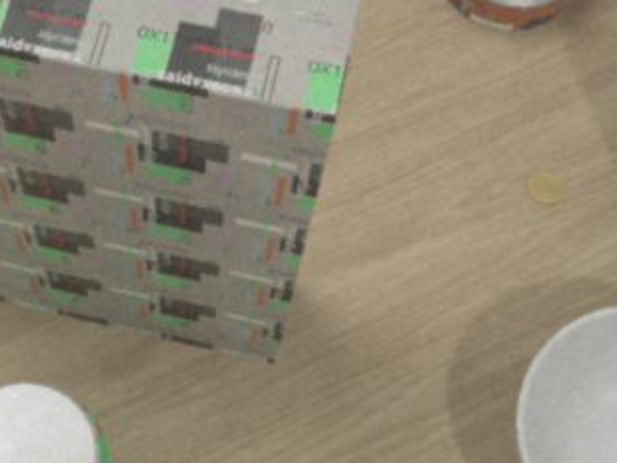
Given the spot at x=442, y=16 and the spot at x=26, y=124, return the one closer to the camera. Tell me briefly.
It's the spot at x=26, y=124.
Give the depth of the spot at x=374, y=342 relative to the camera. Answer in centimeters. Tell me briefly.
Roughly 67.9 centimeters.
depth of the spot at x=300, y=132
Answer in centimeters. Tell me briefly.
It's roughly 41.9 centimeters from the lens.
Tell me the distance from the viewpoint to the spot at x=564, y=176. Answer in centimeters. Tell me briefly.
About 73.1 centimeters from the camera.
